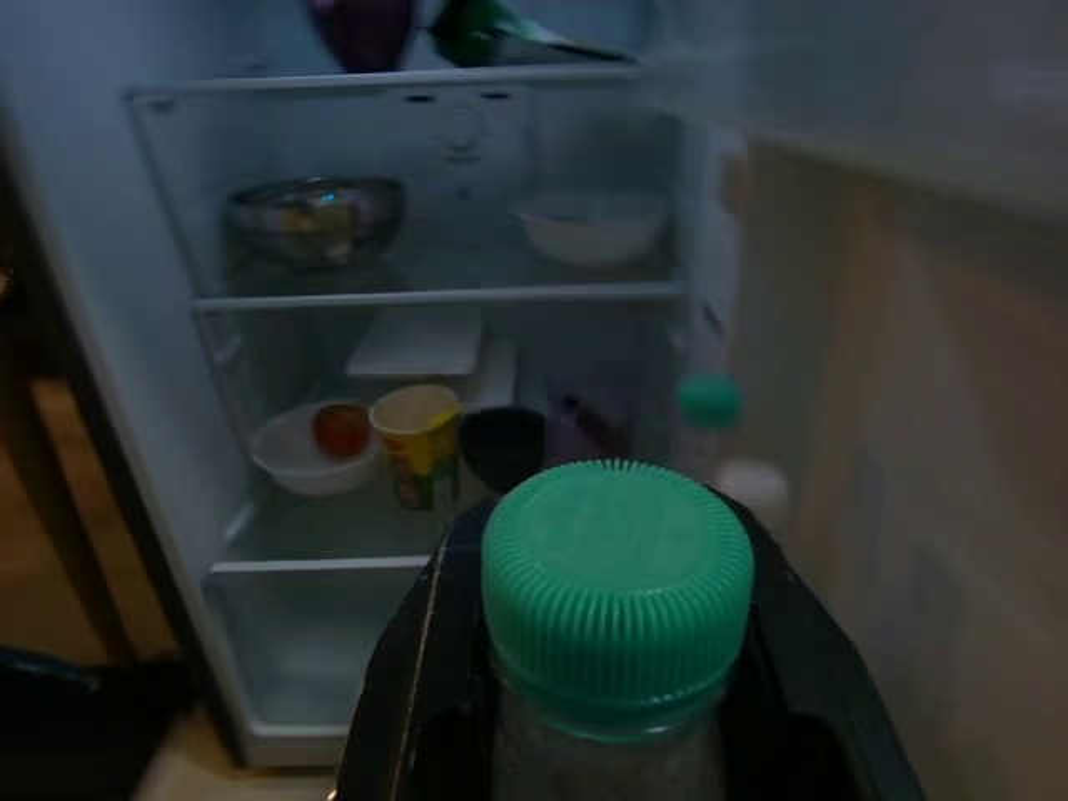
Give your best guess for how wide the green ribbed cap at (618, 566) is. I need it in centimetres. Approximately 2.6 centimetres.
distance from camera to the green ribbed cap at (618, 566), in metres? Somewhere near 0.065 metres.
